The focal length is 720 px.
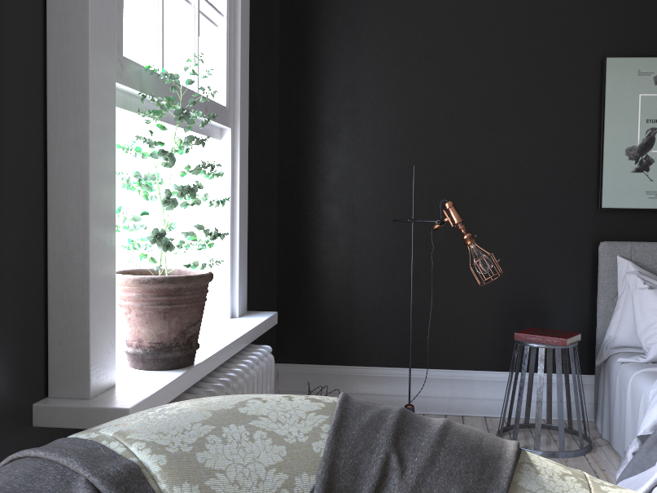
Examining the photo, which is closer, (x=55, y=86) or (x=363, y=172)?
(x=55, y=86)

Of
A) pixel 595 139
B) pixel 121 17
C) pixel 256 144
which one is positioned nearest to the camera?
pixel 121 17

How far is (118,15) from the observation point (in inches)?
94.9

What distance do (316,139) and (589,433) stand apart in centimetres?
276

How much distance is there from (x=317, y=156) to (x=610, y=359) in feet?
8.15

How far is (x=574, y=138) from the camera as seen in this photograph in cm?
506

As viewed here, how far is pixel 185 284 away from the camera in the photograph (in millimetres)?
2555

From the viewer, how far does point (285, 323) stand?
214 inches

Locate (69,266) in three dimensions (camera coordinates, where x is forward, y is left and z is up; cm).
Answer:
(220, 77, -6)

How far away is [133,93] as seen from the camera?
8.62ft

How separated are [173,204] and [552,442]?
3238 mm

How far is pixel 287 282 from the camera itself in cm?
542

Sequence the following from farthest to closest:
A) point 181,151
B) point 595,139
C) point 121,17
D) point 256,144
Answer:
point 595,139
point 256,144
point 181,151
point 121,17

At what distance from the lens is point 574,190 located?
508cm

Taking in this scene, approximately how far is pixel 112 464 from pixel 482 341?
438 cm

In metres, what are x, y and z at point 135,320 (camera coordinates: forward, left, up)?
(2.57, 0.68, -0.26)

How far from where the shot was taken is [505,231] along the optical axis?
517 cm

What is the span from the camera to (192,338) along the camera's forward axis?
2.65 m

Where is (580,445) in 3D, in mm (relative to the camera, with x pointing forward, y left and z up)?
(4395, -1553, -1227)

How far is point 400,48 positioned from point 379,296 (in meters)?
1.81

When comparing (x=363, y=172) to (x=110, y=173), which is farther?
(x=363, y=172)

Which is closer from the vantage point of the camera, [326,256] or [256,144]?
[256,144]

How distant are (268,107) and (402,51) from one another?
107cm
